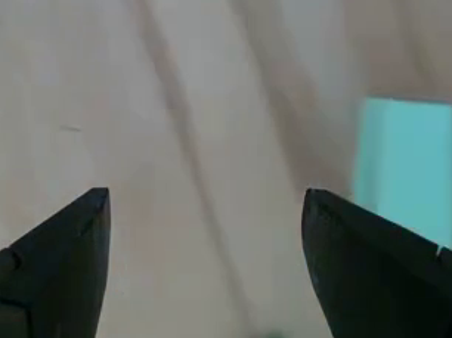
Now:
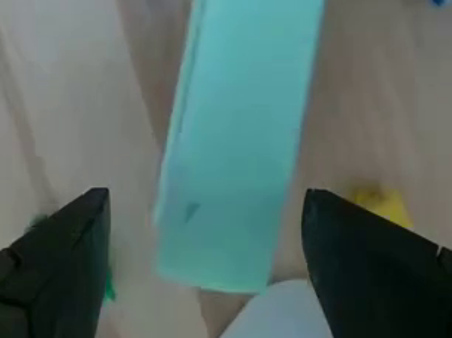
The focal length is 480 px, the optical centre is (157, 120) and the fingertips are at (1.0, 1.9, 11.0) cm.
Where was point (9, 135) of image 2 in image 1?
[223, 285]
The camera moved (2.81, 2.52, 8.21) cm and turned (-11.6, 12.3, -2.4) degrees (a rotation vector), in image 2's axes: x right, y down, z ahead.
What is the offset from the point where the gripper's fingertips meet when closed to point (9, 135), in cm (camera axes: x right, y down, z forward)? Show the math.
Match in image 1: (223, 285)
Lens distortion: small
With the camera's turn undone = (223, 285) rotated by (11.6, -12.3, 2.4) degrees = (114, 182)
Shift in x = 114 - 9 = 105 px
Pixels from centre = 114 - 157 = -43 px
Depth = (focal length * move right - pixels from centre * move ahead) / shift = (480 * 2.81 - (-43) * 8.21) / 105 = (1348.8 - (-353.03)) / 105 = 1701.83 / 105 = 16.2 cm
Right of the camera = (x - centre x) * depth / focal length = (9 - 157) * 16.2 / 480 = -5.0 cm
Down from the camera = (y - centre y) * depth / focal length = (135 - 120) * 16.2 / 480 = 0.5 cm
Offset = (right, down, depth) - fingertips = (-5.0, 0.5, 16.2) - (1.0, 1.9, 11.0) = (-6.0, -1.4, 5.2) cm
Between the fingers? no
